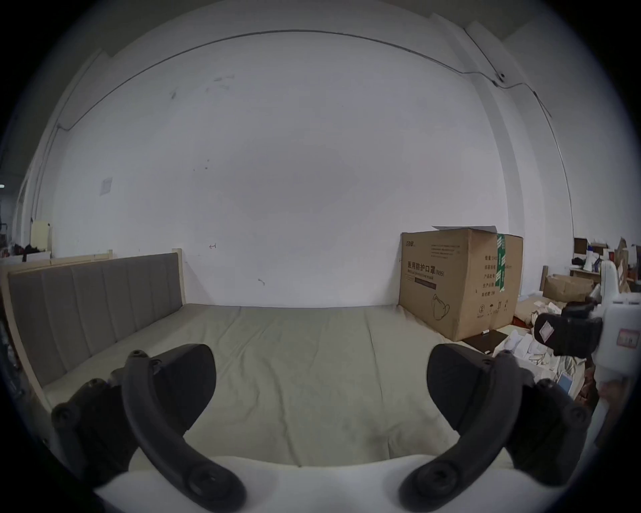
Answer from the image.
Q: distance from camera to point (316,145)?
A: 44 inches
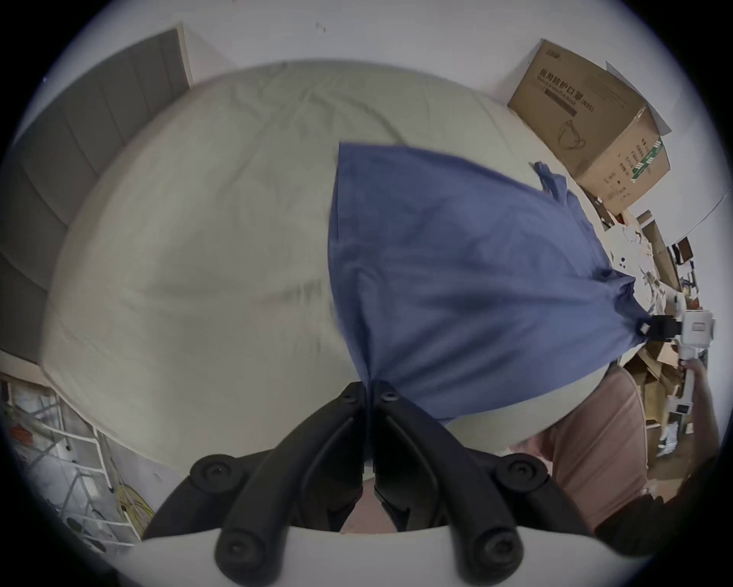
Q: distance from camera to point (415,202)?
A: 9 inches
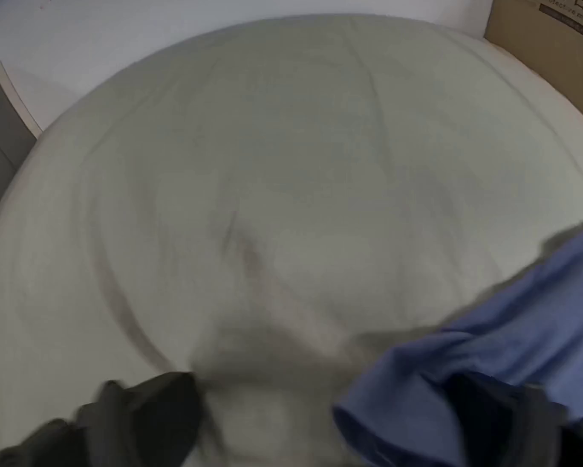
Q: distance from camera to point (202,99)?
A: 8 inches
